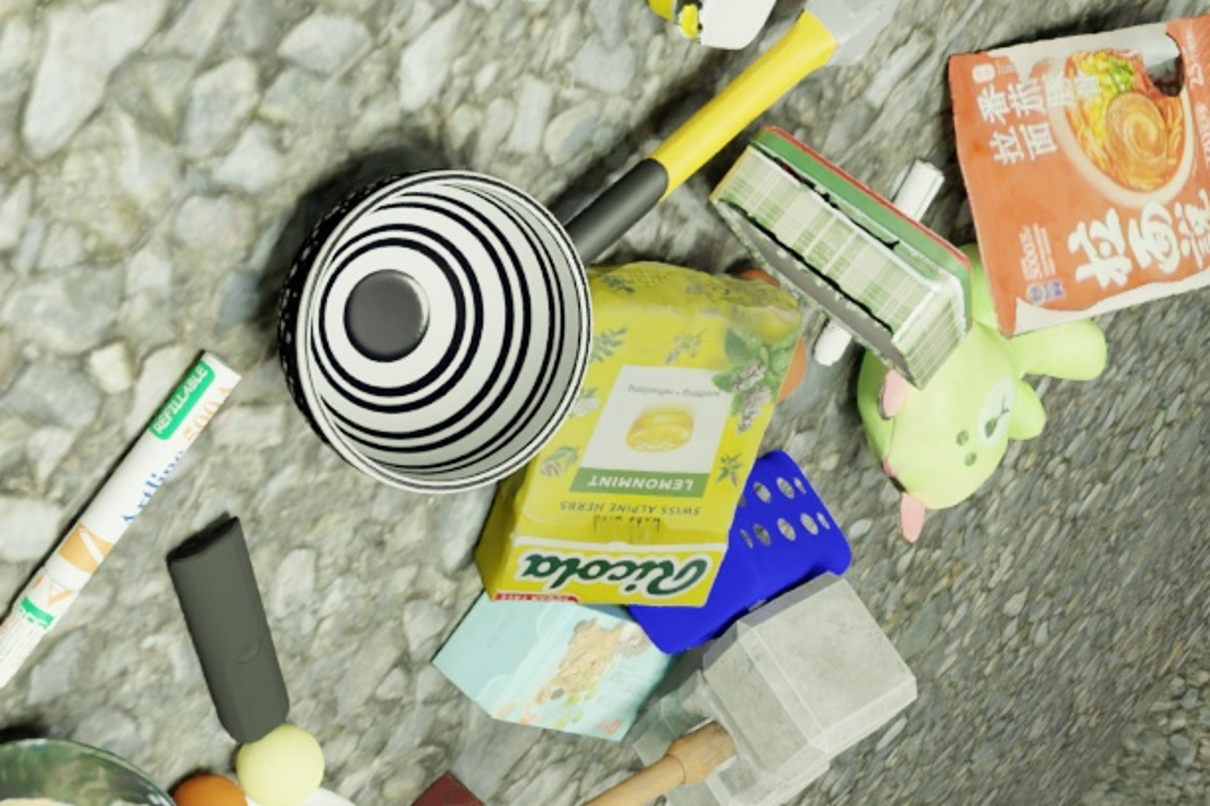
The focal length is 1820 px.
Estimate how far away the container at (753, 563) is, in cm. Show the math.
Edges: (635, 622), (822, 501)
True size ≈ 12.5 cm
Size in pixels = √((822 − 635)² + (622 − 501)²) = 223 px
Distance = focal length × true size ÷ size in pixels = 1820 × 12.5 ÷ 223 = 102.0 cm
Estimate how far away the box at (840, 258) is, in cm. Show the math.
Edges: (737, 159), (963, 338)
True size ≈ 13.8 cm
Size in pixels = √((963 − 737)² + (338 − 159)²) = 288 px
Distance = focal length × true size ÷ size in pixels = 1820 × 13.8 ÷ 288 = 87.2 cm
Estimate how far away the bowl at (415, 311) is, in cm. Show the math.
Edges: (440, 169), (438, 492)
True size ≈ 12.4 cm
Size in pixels = √((440 − 438)² + (492 − 169)²) = 323 px
Distance = focal length × true size ÷ size in pixels = 1820 × 12.4 ÷ 323 = 69.9 cm
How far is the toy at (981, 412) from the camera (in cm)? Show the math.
Edges: (900, 526), (1102, 330)
True size ≈ 17.8 cm
Size in pixels = √((1102 − 900)² + (526 − 330)²) = 281 px
Distance = focal length × true size ÷ size in pixels = 1820 × 17.8 ÷ 281 = 115.3 cm
